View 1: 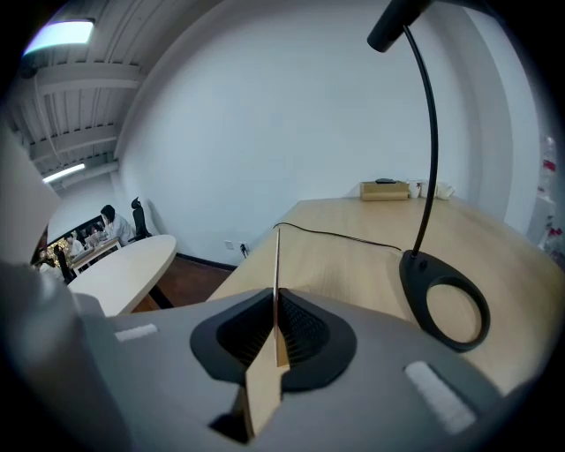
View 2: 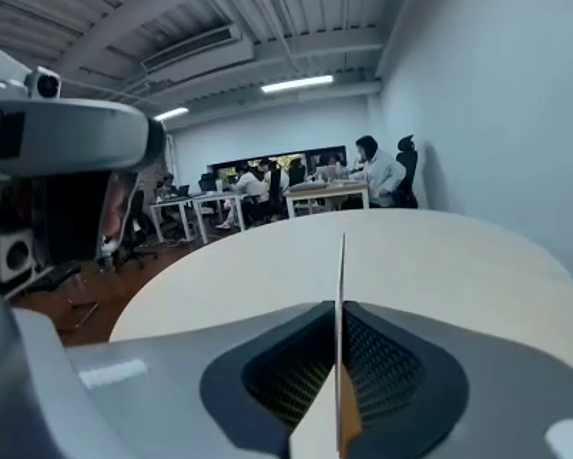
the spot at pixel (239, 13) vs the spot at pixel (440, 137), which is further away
My answer is the spot at pixel (239, 13).
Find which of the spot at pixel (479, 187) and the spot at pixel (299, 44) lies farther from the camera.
That would be the spot at pixel (299, 44).
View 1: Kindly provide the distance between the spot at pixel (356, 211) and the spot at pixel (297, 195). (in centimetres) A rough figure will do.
It comes to 41 centimeters.
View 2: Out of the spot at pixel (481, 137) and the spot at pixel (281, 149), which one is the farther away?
The spot at pixel (281, 149), I'd say.
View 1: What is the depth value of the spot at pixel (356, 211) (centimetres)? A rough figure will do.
52 centimeters, roughly.
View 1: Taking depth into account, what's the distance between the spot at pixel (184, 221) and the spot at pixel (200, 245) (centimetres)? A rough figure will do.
Roughly 35 centimeters in a straight line.
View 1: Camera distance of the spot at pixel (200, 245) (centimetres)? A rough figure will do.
That's 146 centimeters.
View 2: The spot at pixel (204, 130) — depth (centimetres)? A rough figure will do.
Maybe 431 centimeters.
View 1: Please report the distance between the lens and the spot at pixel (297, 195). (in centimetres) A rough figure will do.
It's 84 centimeters away.
